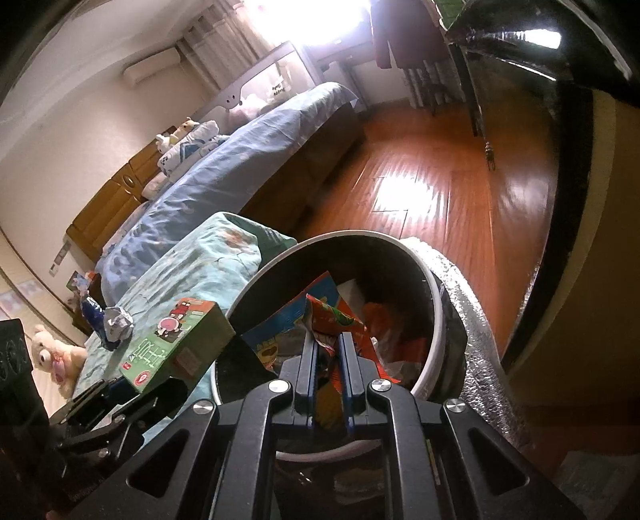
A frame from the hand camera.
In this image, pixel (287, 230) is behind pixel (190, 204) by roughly 16.4 inches.
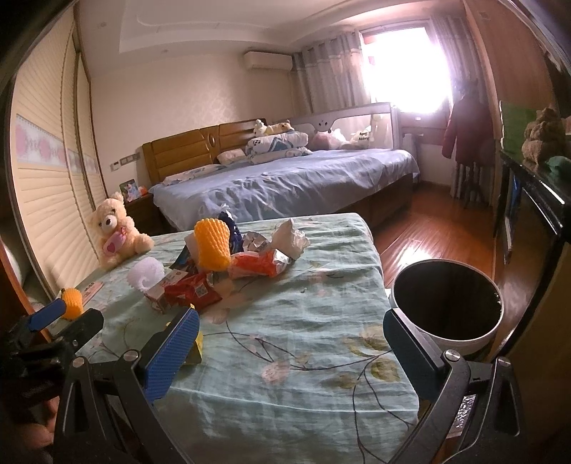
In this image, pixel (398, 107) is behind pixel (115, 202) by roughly 42.1 inches.
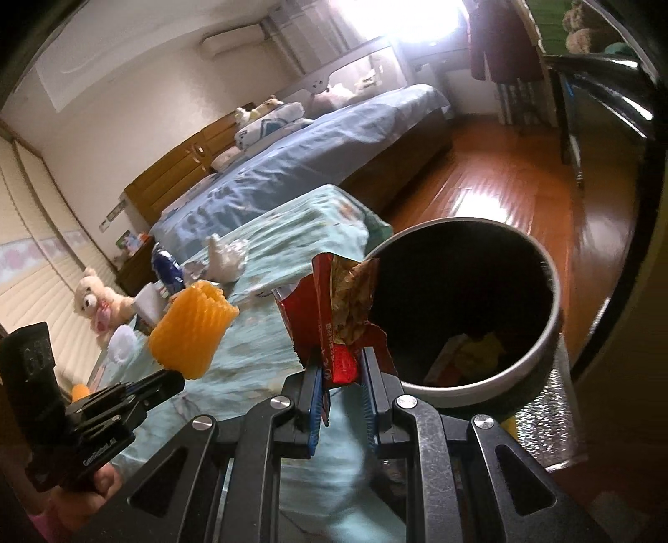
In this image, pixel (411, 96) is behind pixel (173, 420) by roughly 37.2 inches.
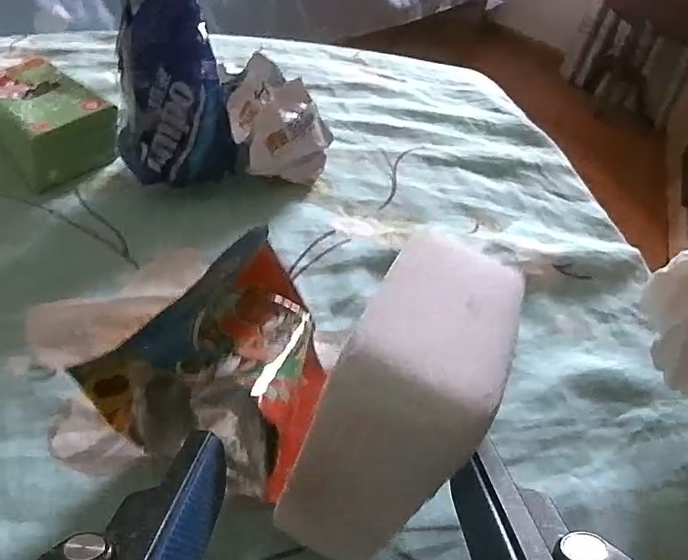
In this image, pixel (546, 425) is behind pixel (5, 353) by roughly 1.1 inches.
